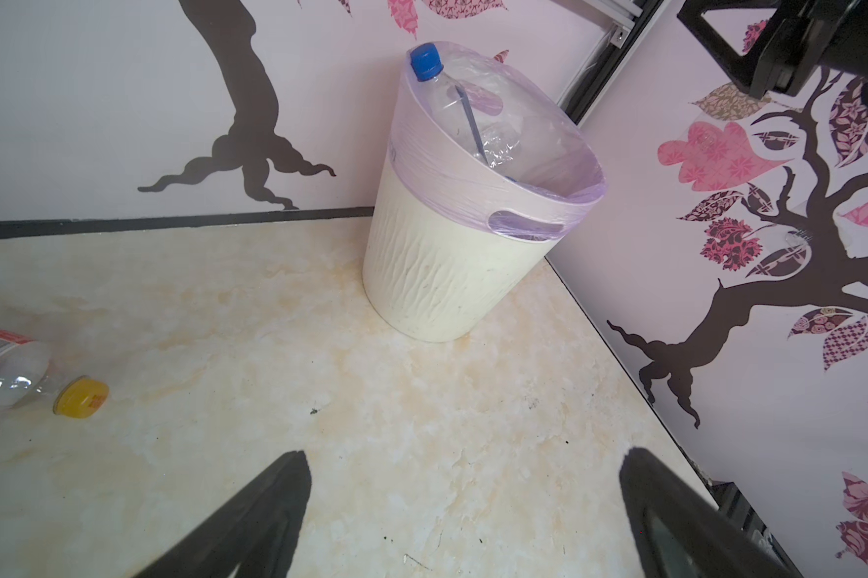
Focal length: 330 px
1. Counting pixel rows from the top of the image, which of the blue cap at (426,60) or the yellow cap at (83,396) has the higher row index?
the yellow cap
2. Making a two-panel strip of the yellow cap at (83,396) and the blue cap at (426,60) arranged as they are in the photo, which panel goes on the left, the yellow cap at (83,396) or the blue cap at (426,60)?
the yellow cap
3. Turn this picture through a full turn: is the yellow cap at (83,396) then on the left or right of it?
left
